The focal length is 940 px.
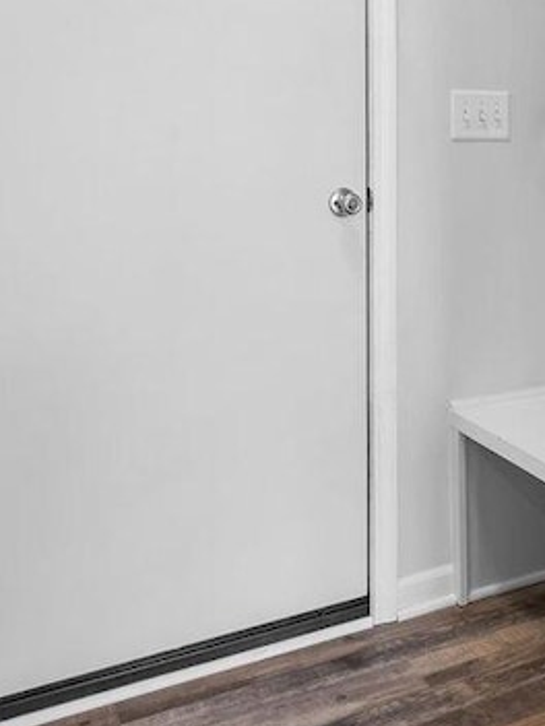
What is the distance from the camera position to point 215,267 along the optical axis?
6.69ft

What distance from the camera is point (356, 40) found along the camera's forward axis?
206cm

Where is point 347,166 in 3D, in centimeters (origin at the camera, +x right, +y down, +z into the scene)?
(17, -45, 211)

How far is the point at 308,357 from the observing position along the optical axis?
216 centimetres

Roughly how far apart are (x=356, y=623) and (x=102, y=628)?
58 centimetres

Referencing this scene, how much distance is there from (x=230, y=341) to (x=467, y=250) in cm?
63

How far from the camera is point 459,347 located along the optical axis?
230 centimetres

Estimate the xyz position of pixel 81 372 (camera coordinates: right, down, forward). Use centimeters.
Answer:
(-37, 1, 198)

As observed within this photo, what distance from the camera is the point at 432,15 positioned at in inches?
83.4

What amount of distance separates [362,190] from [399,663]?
104 centimetres

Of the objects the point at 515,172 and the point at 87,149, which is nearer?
the point at 87,149

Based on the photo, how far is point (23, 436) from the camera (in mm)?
1960

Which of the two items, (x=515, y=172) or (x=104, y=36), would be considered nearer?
(x=104, y=36)

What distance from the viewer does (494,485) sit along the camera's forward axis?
236 centimetres

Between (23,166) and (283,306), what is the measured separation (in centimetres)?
61

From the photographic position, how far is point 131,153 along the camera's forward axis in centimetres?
194

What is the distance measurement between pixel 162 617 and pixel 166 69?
1.15 metres

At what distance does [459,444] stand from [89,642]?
3.00ft

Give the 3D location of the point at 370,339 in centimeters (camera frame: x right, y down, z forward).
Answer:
(23, -6, 220)

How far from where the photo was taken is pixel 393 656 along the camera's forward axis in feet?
7.10
